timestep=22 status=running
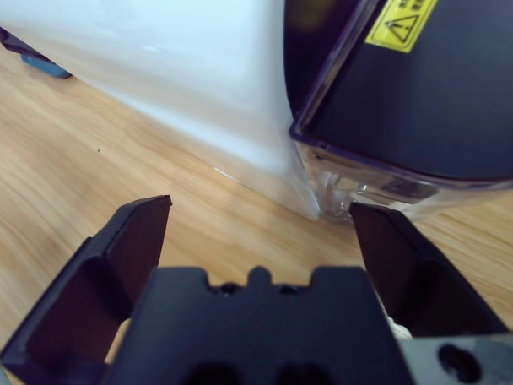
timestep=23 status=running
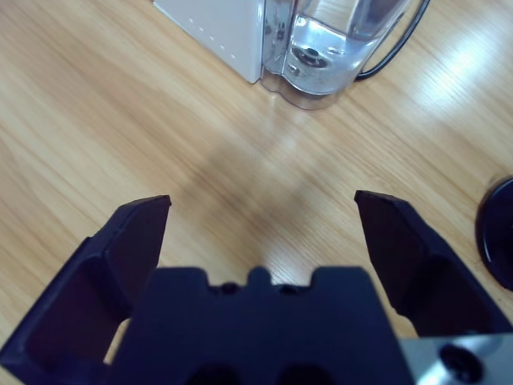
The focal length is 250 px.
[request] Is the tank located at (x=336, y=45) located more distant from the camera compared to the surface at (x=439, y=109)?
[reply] nope
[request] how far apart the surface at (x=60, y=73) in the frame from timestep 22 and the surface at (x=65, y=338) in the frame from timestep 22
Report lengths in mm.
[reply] Approximately 457 mm.
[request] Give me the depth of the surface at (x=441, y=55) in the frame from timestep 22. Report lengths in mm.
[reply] Looks like 65 mm.
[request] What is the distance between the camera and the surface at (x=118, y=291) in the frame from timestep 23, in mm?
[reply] It's 77 mm away.
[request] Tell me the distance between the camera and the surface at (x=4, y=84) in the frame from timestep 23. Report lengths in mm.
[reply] Roughly 226 mm from the viewpoint.
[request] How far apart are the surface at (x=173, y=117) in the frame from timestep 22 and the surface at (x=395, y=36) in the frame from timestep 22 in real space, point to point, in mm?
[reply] Roughly 89 mm.
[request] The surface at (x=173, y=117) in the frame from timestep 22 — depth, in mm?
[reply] Looks like 116 mm.
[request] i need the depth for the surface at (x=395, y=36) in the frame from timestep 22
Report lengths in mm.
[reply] Its depth is about 70 mm.
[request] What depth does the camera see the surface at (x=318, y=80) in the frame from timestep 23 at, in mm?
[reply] The depth is 195 mm.
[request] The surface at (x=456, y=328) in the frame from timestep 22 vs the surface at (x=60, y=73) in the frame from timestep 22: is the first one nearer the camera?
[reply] yep
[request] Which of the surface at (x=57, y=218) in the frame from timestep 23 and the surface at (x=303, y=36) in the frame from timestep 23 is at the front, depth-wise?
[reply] The surface at (x=303, y=36) in the frame from timestep 23 is nearer the lens.
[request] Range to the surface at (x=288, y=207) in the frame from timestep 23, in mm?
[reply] It's roughly 217 mm from the lens.
